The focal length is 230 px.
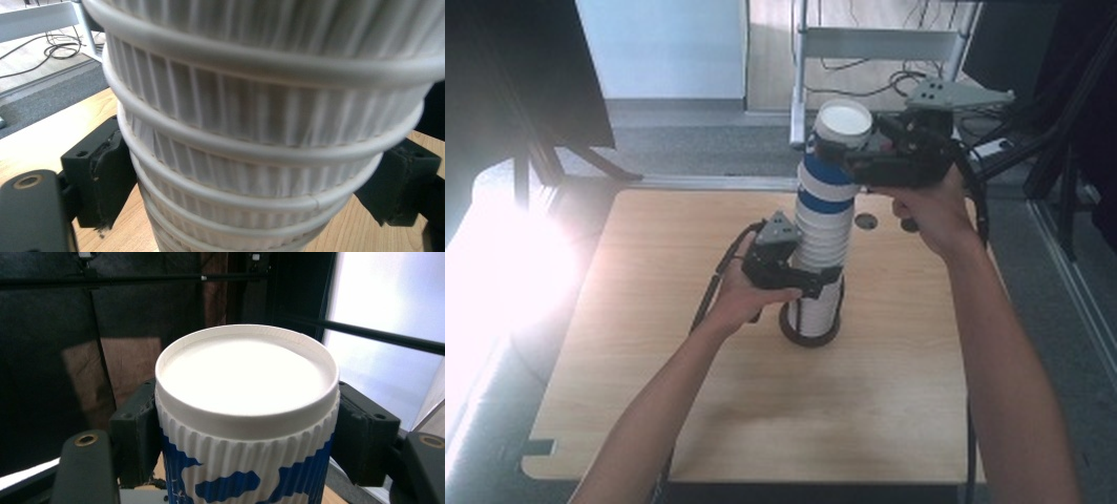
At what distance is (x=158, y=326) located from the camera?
1.195 metres

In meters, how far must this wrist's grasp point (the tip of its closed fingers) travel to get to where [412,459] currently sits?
0.069

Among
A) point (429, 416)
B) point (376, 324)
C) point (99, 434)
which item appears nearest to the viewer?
point (99, 434)

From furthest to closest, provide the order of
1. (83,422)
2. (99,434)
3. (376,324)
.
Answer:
(376,324)
(83,422)
(99,434)

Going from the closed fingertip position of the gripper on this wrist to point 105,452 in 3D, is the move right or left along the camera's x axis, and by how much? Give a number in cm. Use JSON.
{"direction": "left", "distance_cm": 3.9}

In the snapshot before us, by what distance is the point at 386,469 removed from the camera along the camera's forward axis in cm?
6.9

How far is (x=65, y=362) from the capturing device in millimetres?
1027

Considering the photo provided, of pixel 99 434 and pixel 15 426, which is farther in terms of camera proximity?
pixel 15 426

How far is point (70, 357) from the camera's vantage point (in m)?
1.035

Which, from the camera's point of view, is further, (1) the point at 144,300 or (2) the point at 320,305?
(2) the point at 320,305

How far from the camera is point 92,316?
1040mm

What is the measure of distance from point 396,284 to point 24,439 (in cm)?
203.0

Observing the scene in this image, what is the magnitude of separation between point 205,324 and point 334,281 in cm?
83.4

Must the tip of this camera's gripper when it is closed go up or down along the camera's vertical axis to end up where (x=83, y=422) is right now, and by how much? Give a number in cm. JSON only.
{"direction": "down", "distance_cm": 22.7}

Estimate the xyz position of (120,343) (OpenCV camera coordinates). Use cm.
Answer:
(-51.2, -17.5, 114.4)

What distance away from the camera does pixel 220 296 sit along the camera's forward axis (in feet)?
4.332

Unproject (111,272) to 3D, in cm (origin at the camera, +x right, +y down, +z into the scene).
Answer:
(-47.7, -45.5, 98.2)

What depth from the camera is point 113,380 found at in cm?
120.1

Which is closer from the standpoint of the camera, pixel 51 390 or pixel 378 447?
pixel 378 447

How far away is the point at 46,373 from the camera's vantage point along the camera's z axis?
993 millimetres

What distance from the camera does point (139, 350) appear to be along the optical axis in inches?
47.44

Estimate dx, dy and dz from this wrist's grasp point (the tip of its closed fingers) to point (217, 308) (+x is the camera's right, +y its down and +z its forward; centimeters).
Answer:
(-3.3, -41.4, 122.8)

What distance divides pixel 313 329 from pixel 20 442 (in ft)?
5.095

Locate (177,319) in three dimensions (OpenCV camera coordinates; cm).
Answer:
(-23.8, -31.2, 123.2)

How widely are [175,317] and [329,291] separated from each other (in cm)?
86.7

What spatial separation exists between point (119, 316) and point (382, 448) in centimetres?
120.1

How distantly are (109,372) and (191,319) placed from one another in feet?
1.688
